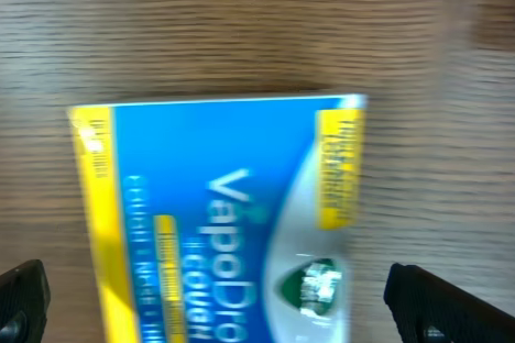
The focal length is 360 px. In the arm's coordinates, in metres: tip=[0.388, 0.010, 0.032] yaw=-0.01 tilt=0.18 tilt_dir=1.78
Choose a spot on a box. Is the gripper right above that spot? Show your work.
Box: pixel (220, 177)
Spot straight below the gripper: (228, 259)
Gap right in the image ≈ -0.002 m
Gap up in the image ≈ 0.025 m
Image right, in the arm's axes = (cos(yaw), sin(yaw)) = (cos(-0.01), sin(-0.01)) = (1.000, -0.010)
Image up, in the arm's axes = (-sin(yaw), cos(yaw)) = (0.010, 1.000)
Move = gap right * image right + gap up * image up = -0.002 * (1.000, -0.010) + 0.025 * (0.010, 1.000) = (-0.002, 0.025) m
New position = tip + move = (0.388, 0.010) + (-0.002, 0.025) = (0.386, 0.035) m
Distance to move = sqrt((-0.002)^2 + 0.025^2) = 0.025 m
Lined up (within 0.02 m)? 0.025 >= 0.02, so no
